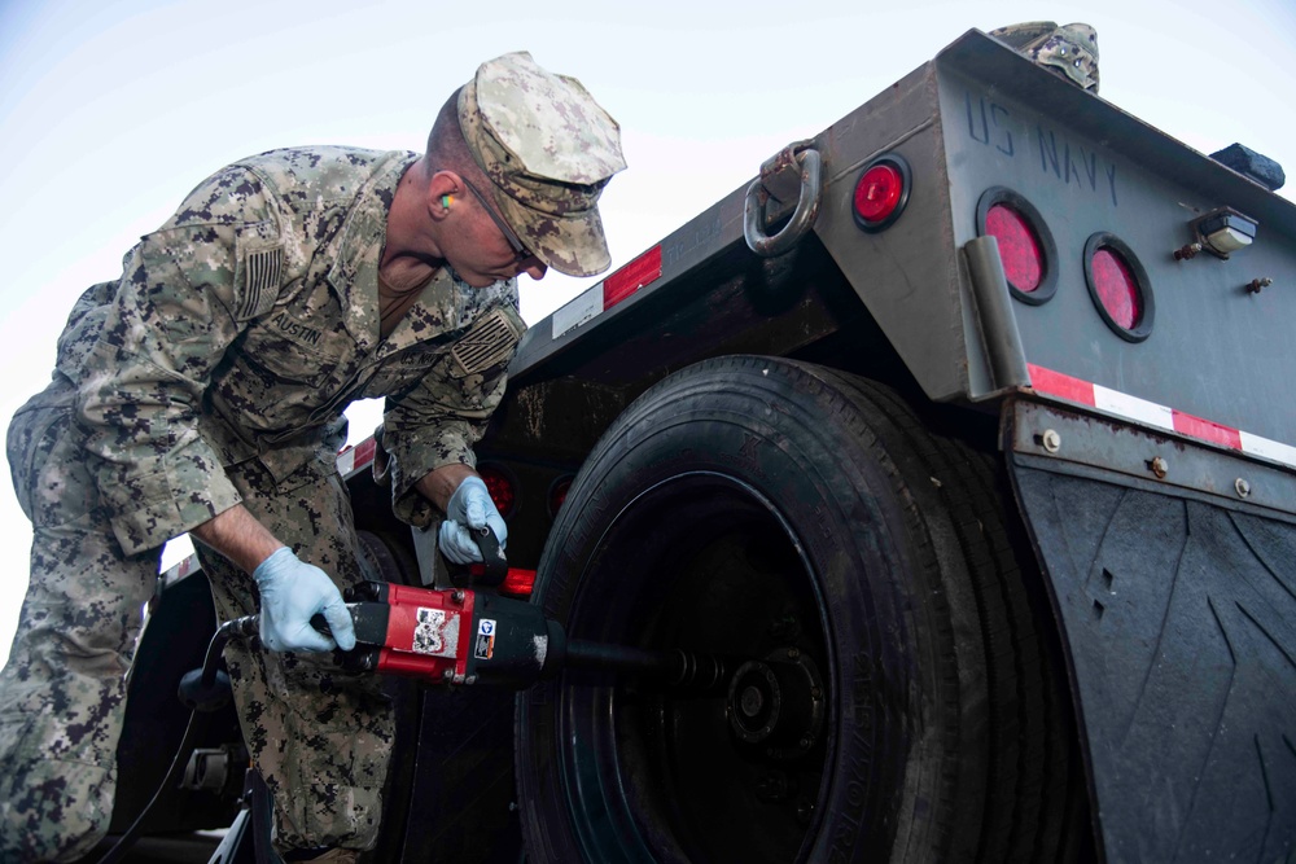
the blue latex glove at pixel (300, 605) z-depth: 1.2 metres
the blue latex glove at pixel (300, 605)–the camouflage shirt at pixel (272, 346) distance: 0.4 metres
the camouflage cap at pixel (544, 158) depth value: 1.3 metres
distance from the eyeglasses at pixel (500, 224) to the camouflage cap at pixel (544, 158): 0.1 metres
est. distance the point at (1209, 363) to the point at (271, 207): 1.0 metres
